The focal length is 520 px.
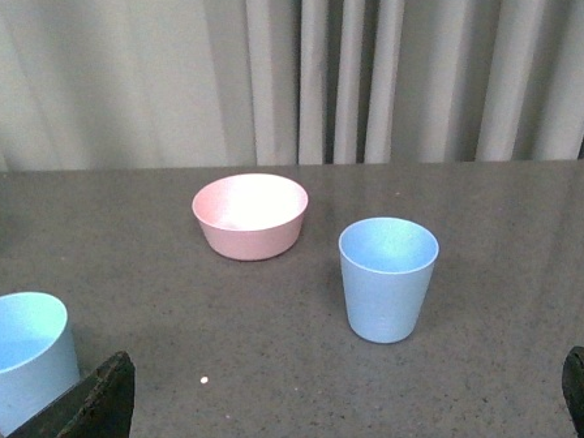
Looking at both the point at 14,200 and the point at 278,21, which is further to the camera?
the point at 14,200

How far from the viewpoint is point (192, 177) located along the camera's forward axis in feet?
2.34

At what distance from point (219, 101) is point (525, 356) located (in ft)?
1.57

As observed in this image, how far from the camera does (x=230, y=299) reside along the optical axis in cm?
47.8

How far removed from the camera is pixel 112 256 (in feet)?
1.80

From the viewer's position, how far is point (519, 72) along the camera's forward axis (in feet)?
2.14

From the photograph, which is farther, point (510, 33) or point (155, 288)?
point (510, 33)

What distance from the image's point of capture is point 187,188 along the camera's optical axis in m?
0.69

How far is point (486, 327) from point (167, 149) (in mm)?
489

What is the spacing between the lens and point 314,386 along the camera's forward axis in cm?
38.3

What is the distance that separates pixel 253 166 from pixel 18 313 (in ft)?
1.39

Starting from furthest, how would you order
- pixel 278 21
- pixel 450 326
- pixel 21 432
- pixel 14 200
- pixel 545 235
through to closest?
pixel 14 200 → pixel 278 21 → pixel 545 235 → pixel 450 326 → pixel 21 432

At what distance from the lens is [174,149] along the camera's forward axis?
28.77 inches

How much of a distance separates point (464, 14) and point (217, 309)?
1.487ft

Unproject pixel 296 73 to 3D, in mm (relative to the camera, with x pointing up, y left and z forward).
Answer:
(183, -6, 666)

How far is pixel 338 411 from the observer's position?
0.36 meters

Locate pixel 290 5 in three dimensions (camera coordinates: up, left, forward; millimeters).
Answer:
(247, 2, 616)

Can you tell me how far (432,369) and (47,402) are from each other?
0.900 ft

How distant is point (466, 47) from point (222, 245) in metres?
0.40

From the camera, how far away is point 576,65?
649 mm

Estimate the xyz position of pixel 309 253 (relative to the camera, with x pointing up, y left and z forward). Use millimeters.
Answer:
(-36, -19, 540)

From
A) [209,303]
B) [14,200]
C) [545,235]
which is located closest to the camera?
[209,303]

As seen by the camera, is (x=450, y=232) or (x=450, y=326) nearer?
(x=450, y=326)
